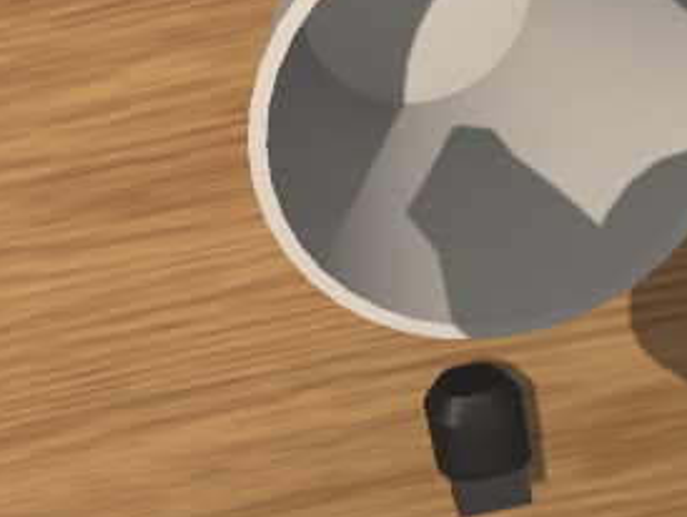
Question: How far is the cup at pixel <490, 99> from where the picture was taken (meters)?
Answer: 0.260 m.

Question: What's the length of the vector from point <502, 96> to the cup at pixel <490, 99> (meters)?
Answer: 0.003 m.

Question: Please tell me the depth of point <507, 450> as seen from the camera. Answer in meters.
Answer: 0.304 m.

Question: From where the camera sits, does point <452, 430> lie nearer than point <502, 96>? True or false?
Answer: False.

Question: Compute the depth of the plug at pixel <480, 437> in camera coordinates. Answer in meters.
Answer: 0.301 m.

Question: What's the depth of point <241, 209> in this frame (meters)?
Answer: 0.281 m.

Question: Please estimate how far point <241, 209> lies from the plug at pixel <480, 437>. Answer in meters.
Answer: 0.084 m.

